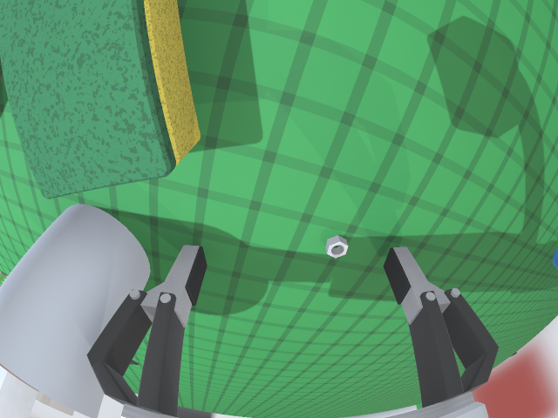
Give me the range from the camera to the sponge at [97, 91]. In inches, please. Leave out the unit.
2

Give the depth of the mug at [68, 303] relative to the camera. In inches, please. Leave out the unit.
3

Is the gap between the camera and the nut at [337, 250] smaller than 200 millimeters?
yep

